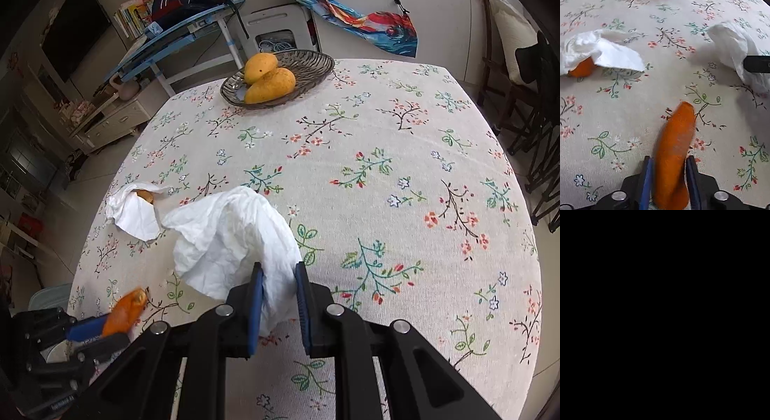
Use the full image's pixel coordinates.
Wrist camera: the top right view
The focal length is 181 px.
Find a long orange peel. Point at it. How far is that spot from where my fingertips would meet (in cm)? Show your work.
Where the fingertips would meet: pixel (666, 163), depth ≈ 13.1 cm
Long orange peel: pixel (675, 151), depth ≈ 11.5 cm
Forward = object depth - fingertip depth = 11.5 - 13.1 = -1.6 cm
Right of the fingertips ≈ 0.6 cm
Down from the fingertips ≈ -1.2 cm
Straight-line distance = √(forward² + right² + down²) = √((-1.6)² + 0.6² + (-1.2)²) = 2.1 cm
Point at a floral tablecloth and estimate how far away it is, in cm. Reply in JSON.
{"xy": [609, 131], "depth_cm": 13.6}
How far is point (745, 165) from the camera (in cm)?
13.8
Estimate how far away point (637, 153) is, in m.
0.131
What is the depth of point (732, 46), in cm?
16.0
